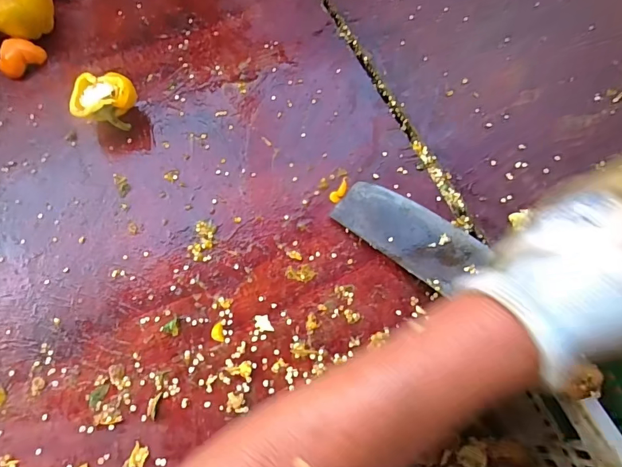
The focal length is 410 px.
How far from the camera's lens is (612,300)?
0.19 m

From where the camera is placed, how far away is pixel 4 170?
16.38 inches

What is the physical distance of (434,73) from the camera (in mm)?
485

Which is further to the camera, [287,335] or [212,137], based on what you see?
[212,137]

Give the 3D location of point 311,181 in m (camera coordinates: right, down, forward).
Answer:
(-0.002, -0.054, 0.421)

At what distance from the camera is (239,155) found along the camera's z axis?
1.411ft

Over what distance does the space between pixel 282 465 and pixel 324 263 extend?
8.60 inches

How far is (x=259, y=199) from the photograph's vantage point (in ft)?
1.34

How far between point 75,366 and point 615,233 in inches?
15.39

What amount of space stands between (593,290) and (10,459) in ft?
1.37

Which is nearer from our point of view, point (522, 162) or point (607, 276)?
point (607, 276)

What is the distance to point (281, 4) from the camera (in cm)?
53.0

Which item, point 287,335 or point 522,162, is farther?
point 522,162

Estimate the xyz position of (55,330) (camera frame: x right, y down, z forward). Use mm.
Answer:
(-232, 88, 351)

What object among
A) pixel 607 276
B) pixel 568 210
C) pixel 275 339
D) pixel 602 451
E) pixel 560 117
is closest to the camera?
pixel 607 276

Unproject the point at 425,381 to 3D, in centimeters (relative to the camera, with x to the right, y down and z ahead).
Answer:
(5.1, 6.8, 19.0)

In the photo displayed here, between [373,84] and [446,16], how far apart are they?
0.14 meters

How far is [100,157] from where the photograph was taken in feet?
1.40

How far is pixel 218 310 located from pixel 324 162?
187mm

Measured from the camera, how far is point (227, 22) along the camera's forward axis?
0.51 meters

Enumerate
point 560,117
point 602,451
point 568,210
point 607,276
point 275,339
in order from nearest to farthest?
point 607,276 → point 568,210 → point 275,339 → point 602,451 → point 560,117

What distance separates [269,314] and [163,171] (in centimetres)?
19.0

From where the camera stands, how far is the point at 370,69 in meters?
0.49
